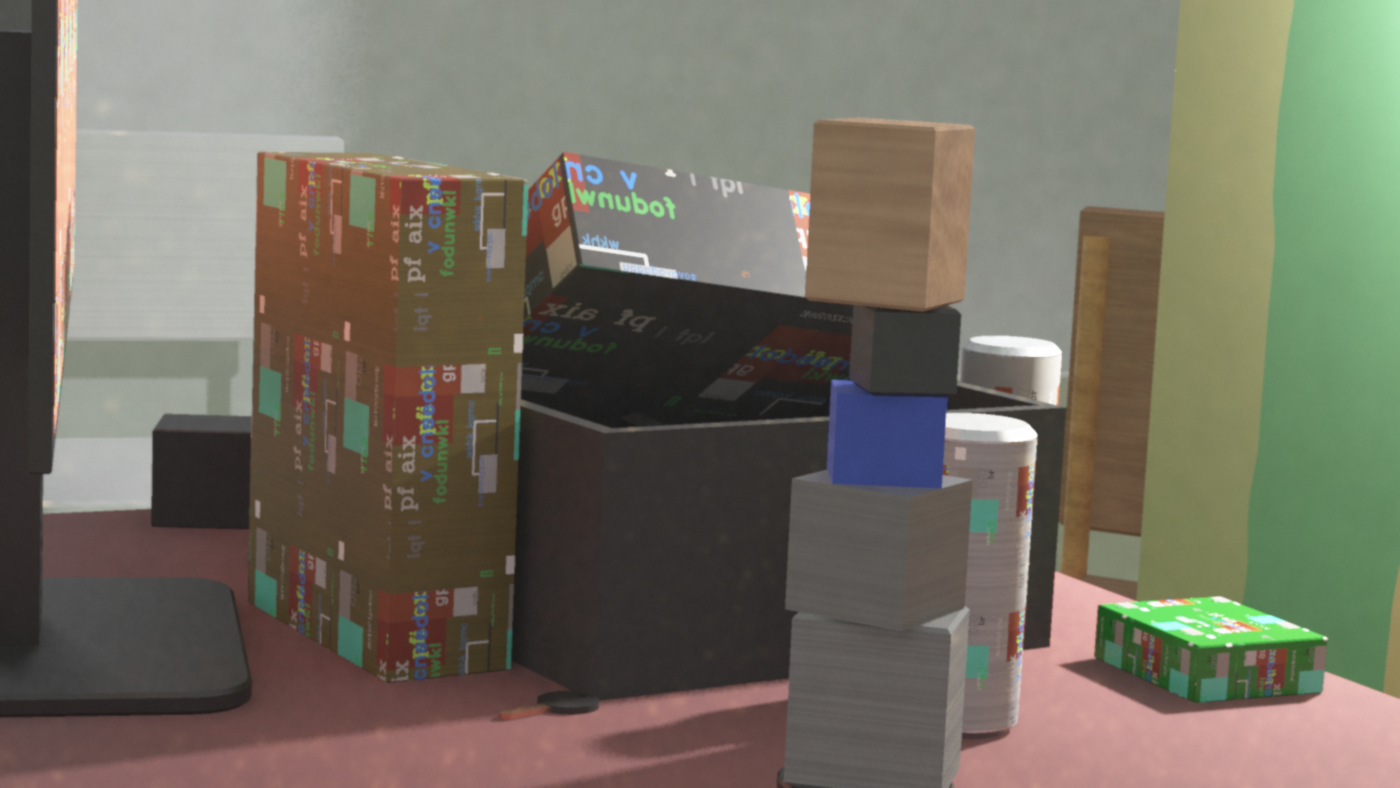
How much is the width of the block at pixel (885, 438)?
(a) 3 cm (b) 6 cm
a
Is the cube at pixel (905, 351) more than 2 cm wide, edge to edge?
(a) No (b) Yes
b
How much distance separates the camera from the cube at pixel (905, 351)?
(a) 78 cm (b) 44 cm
a
